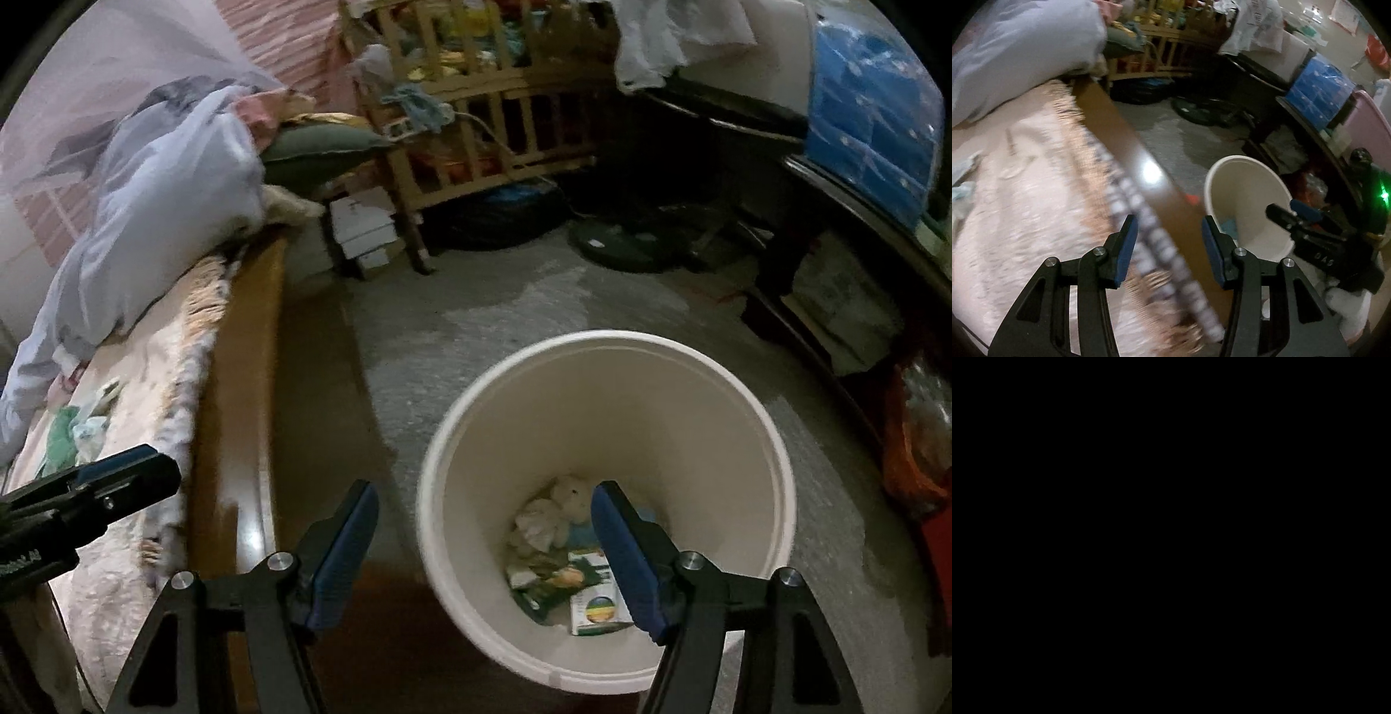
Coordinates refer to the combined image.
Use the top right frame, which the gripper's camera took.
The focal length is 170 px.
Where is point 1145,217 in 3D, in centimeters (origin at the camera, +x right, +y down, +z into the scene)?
(-2.1, 3.3, 14.4)

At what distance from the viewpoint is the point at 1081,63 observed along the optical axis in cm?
22.9

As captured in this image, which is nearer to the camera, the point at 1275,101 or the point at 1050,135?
the point at 1050,135

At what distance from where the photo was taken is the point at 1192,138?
94.9 cm

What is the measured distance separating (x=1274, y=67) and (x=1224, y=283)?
1.16m

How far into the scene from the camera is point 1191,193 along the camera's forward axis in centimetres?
74.1

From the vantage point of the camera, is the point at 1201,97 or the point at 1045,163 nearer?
the point at 1045,163

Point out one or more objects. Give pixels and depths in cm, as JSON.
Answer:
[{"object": "pink fringed blanket", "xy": [1034, 192], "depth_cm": 14.1}, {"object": "brown wooden side rail", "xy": [1127, 148], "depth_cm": 21.2}, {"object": "dark shelf", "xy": [1309, 132], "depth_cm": 58.2}]

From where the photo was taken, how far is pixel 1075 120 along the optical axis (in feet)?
0.66

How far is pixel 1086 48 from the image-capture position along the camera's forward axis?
0.20 m

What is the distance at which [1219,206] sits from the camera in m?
0.53

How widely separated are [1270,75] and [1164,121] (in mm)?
702

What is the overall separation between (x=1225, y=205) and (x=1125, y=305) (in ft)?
1.56

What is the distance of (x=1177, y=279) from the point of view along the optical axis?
121mm

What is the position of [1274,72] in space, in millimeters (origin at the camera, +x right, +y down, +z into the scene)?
(625, -631, 715)

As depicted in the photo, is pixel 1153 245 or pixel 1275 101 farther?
pixel 1275 101

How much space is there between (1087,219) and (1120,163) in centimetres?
8.3

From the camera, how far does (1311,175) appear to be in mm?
708
